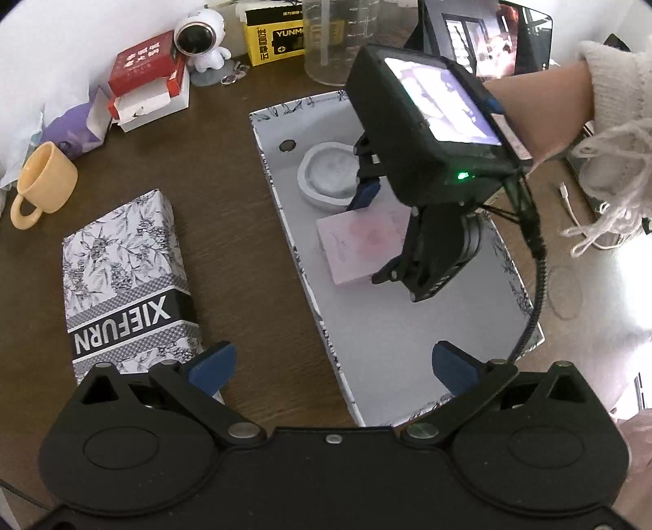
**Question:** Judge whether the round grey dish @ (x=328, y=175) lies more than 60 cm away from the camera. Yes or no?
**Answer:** No.

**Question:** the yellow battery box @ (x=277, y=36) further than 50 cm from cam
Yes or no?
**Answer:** No.

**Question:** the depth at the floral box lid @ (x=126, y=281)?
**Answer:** 23.4 cm.

